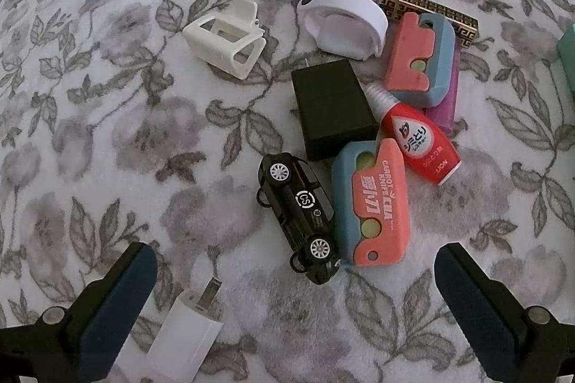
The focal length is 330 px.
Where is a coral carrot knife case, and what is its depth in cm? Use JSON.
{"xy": [373, 209], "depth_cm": 17.2}
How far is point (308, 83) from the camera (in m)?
0.197
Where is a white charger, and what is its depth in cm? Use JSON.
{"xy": [188, 340], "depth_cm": 14.0}
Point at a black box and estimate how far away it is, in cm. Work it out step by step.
Pixel: (331, 108)
Endpoints: (299, 117), (367, 101)
Size in the image = sqrt((367 - 299)^2 + (117 - 101)^2) = 70 px
Actual size: about 4.1 cm
Depth = focal length * actual size / size in the image = 330 * 4.1 / 70 = 19.3 cm
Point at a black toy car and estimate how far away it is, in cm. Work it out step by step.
Pixel: (299, 215)
Endpoints: (270, 154), (331, 277)
Size in the image = sqrt((331 - 270)^2 + (277 - 154)^2) = 137 px
Actual size: about 7.2 cm
Depth = focal length * actual size / size in the image = 330 * 7.2 / 137 = 17.3 cm
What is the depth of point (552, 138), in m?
0.192
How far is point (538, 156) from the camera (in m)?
0.190
